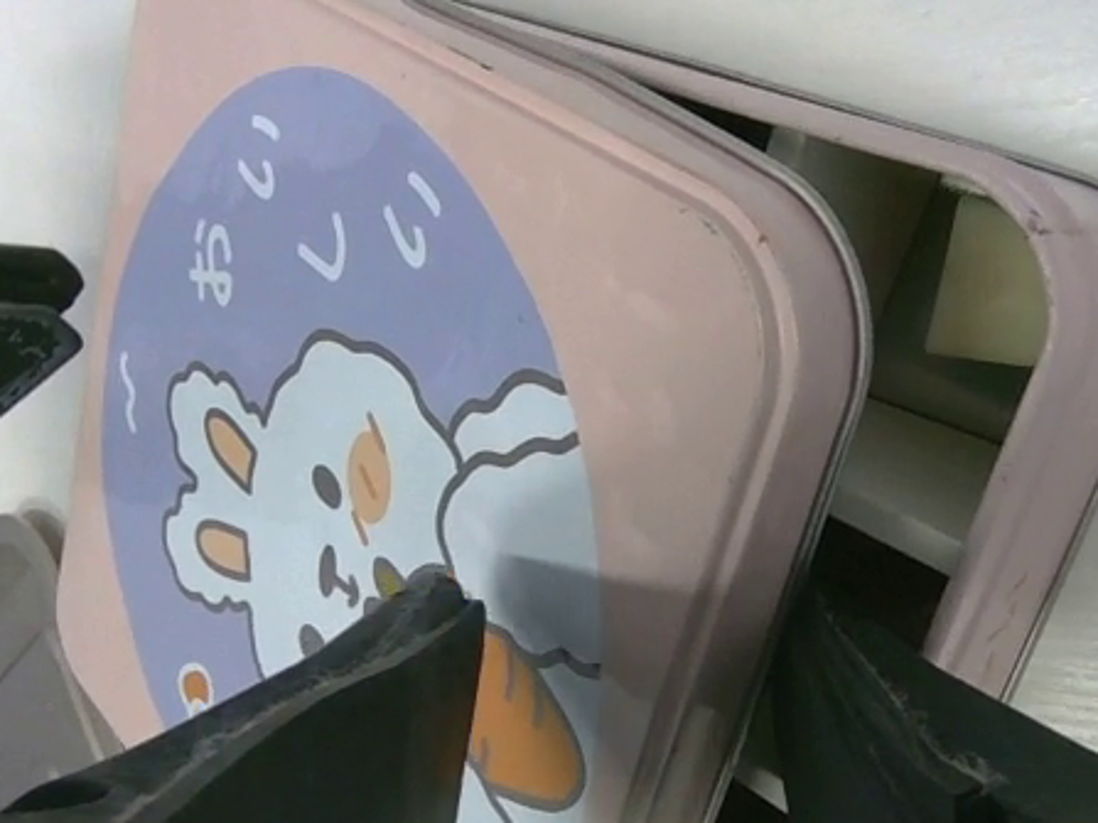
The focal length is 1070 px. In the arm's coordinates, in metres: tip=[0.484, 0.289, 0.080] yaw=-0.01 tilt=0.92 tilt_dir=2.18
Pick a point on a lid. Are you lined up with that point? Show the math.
Lid: at (480, 325)
Where the gripper would land if lowered straight down: (621, 595)
Gap right in the picture ≈ -0.013 m
Gap up in the picture ≈ 0.038 m
Picture right, in the arm's axes = (cos(yaw), sin(yaw)) = (cos(-0.01), sin(-0.01)) = (1.000, -0.010)
Picture up, in the arm's axes = (-sin(yaw), cos(yaw)) = (0.010, 1.000)
Move = gap right * picture right + gap up * picture up = -0.013 * (1.000, -0.010) + 0.038 * (0.010, 1.000) = (-0.013, 0.038) m
Target = tip + move = (0.484, 0.289) + (-0.013, 0.038) = (0.471, 0.327) m
Distance to move = sqrt((-0.013)^2 + 0.038^2) = 0.040 m
Lined up (within 0.02 m)? 0.040 >= 0.02, so no
